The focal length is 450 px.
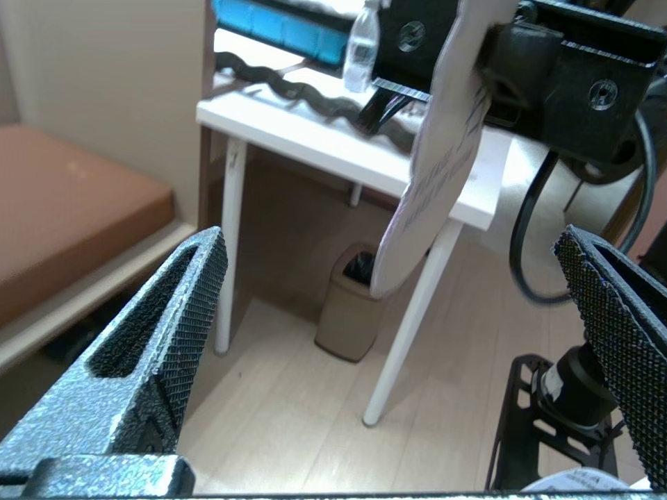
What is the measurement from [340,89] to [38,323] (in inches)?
29.11

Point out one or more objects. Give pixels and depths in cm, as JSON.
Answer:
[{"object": "small beige waste bin", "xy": [347, 305], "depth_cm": 125.7}]

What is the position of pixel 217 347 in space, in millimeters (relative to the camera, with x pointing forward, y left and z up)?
(1278, 322, -275)

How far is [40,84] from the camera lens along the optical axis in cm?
100.9

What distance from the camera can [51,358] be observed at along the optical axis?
42.76 inches

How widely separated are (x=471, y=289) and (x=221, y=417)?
43.20 inches

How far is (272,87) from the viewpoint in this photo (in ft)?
3.034

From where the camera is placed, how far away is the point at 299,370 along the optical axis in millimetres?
1308

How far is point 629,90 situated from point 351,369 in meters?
1.261

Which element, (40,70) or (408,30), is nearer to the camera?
(408,30)

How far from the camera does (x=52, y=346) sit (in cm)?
108.1

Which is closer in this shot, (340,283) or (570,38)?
(570,38)

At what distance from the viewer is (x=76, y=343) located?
1078mm

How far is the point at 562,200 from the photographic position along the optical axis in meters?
2.751

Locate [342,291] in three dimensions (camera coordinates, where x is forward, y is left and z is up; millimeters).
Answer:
(1239, -29, -115)

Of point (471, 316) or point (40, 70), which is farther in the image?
point (471, 316)

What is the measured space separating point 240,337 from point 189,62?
799mm

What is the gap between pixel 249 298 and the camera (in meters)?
1.495
